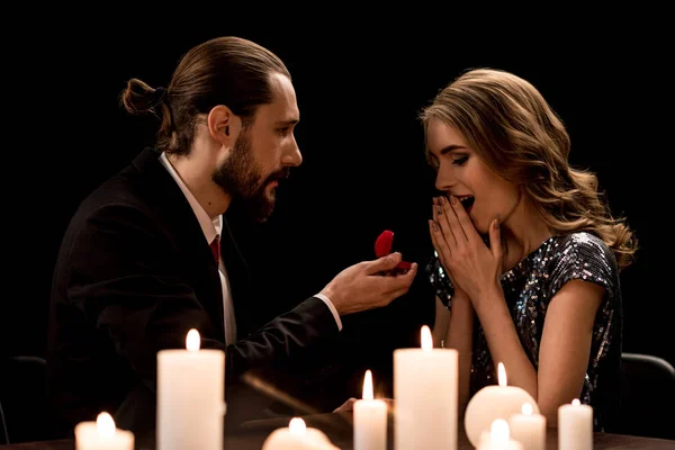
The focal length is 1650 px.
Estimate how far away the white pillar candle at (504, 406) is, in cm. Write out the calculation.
Endpoints: (469, 441), (526, 391)
Physical span: about 8.6 cm
Span in pixels = sqrt((526 - 469)^2 + (441 - 391)^2) = 76 px
Distance from the camera = focal length * physical span / span in pixels = 1650 * 8.6 / 76 = 186.7 cm
